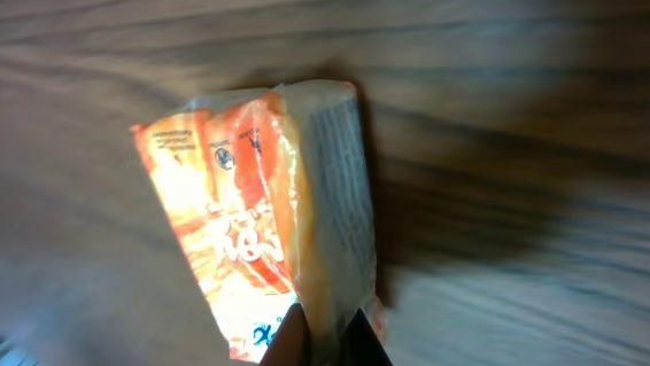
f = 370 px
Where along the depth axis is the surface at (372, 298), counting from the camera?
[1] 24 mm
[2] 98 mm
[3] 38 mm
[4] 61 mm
[2] 98 mm
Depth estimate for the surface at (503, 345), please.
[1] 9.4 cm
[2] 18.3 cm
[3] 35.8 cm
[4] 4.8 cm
[1] 9.4 cm
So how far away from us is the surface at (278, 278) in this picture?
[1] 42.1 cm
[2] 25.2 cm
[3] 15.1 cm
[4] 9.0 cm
[4] 9.0 cm
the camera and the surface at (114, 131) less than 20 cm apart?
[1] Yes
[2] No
[1] Yes
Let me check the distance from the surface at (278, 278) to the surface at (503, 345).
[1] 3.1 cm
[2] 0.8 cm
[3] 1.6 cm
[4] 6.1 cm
[4] 6.1 cm
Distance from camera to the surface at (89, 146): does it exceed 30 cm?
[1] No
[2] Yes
[1] No
